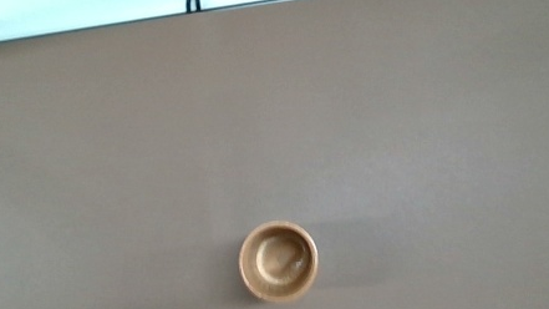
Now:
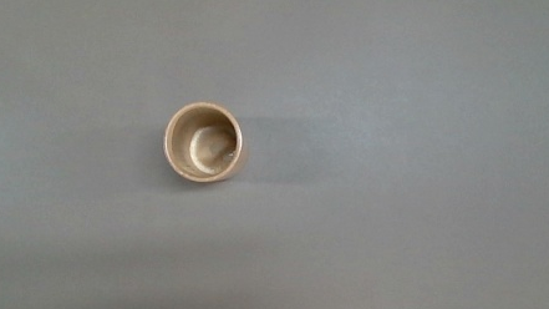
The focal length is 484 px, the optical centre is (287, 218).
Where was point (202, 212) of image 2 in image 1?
out of view
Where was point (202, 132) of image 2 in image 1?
[267, 243]
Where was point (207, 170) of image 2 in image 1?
[276, 281]
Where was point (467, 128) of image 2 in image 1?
[535, 210]
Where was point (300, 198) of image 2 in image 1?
[373, 299]
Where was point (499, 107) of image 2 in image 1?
out of view
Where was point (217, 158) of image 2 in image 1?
[285, 268]
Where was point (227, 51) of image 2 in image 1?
[285, 161]
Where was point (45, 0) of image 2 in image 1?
[109, 133]
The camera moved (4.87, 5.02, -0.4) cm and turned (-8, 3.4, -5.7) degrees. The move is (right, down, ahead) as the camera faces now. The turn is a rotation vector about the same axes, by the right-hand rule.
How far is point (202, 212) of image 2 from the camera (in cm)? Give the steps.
Same point in image 1: out of view, so can't triangulate
Depth ≈ 63.0 cm
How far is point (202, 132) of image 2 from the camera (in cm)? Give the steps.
Same point in image 1: (267, 243)
Lens distortion: small
Corrected for the turn = (267, 243) rotated by (8, -3.4, 5.7) degrees = (239, 172)
Disparity in y = 172 - 132 = 40 px
Pixels from centre = 172 - 218 = -46 px
Depth = (focal length * move down - pixels from centre * move ahead) / disparity = (484 * 5.02 - (-46) * (-0.4)) / 40 = (2429.68 - 18.4) / 40 = 2411.28 / 40 = 60.3 cm
